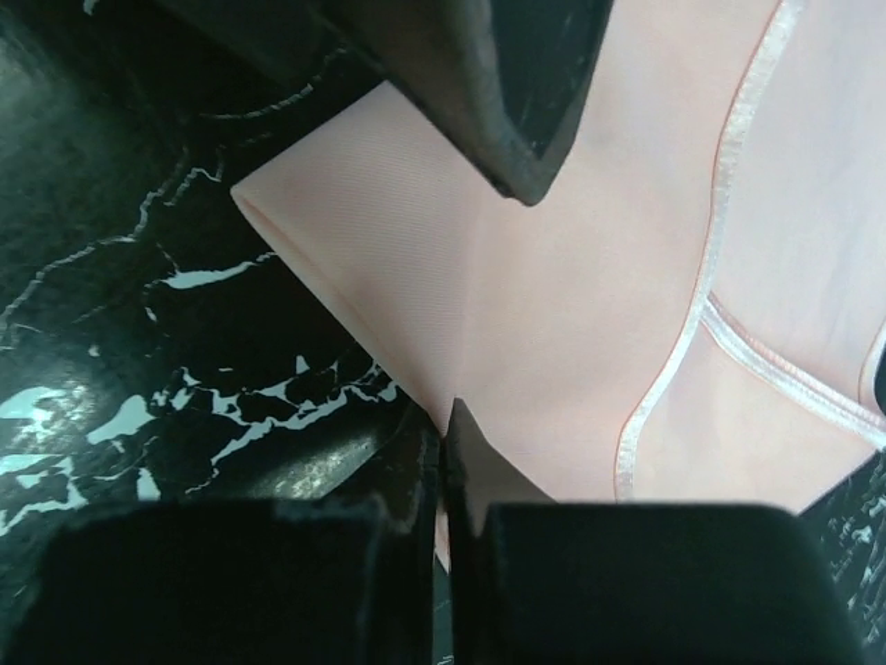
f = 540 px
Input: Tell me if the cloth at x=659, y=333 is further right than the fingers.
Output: yes
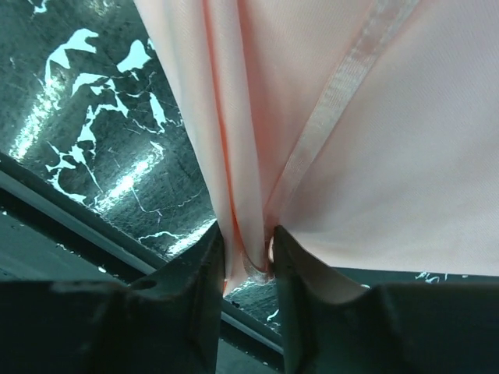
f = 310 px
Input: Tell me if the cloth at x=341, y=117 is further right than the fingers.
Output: yes
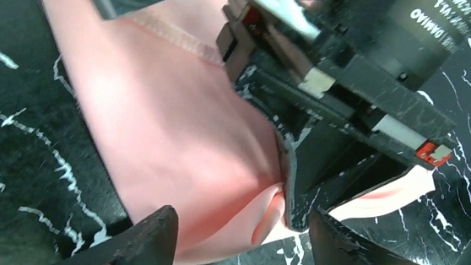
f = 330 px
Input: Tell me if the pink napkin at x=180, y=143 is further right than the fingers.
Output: no
